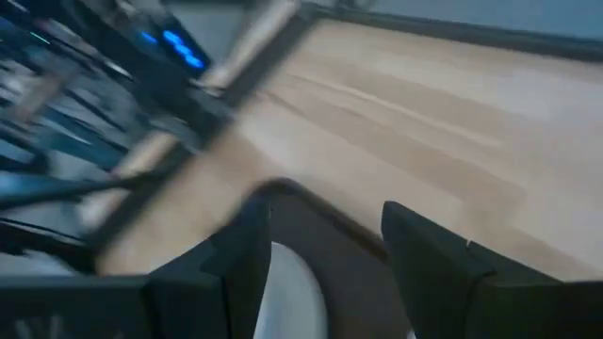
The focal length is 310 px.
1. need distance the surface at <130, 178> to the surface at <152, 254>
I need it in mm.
Looks like 165 millimeters.
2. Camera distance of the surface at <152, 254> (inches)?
Looks like 22.0 inches.
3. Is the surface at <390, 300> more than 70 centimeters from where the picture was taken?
no
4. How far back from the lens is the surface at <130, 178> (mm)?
Roughly 614 millimeters from the viewpoint.
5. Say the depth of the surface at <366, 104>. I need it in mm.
515 millimeters or so.
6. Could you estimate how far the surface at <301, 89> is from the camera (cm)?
The camera is 61.0 centimeters from the surface at <301, 89>.
